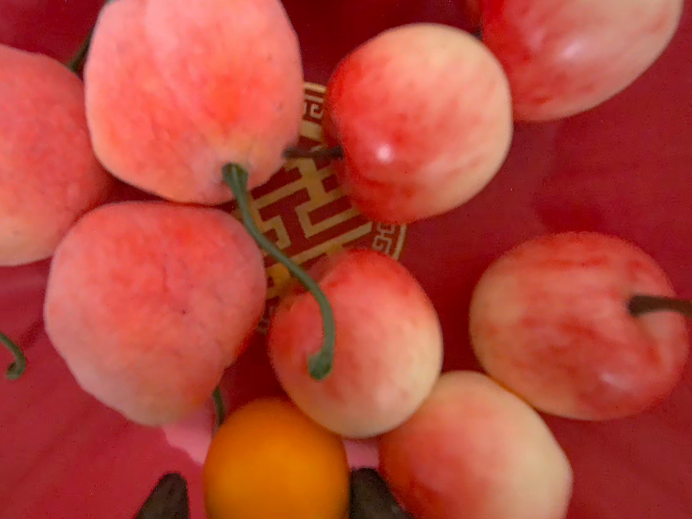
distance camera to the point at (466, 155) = 0.075 meters
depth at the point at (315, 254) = 0.104 meters
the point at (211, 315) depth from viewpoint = 0.069 meters
